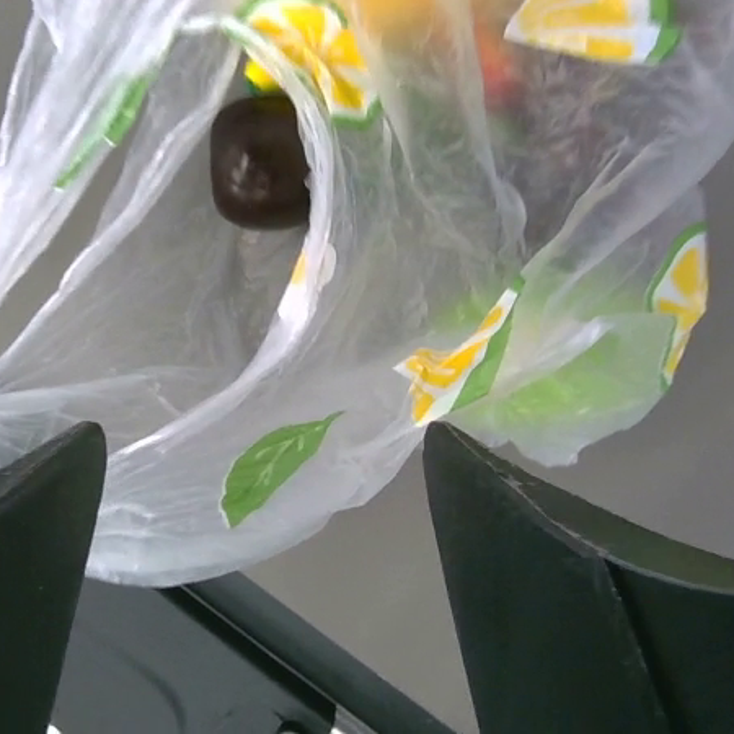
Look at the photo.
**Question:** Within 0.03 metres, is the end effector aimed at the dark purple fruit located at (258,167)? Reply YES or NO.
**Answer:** NO

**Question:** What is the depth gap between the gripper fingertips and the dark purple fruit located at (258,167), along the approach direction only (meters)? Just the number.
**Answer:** 0.167

